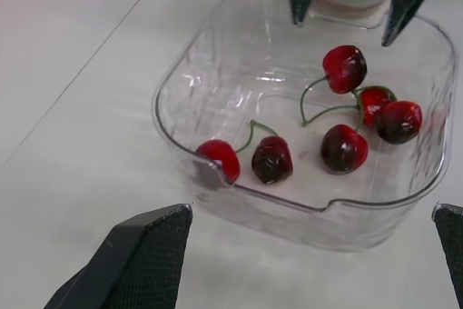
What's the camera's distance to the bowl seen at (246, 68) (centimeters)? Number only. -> 29.1
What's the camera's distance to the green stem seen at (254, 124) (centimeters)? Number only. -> 26.9
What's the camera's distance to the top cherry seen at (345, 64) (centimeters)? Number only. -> 24.5
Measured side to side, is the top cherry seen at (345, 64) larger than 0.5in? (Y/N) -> Y
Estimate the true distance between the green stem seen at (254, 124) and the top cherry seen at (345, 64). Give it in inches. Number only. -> 3.1
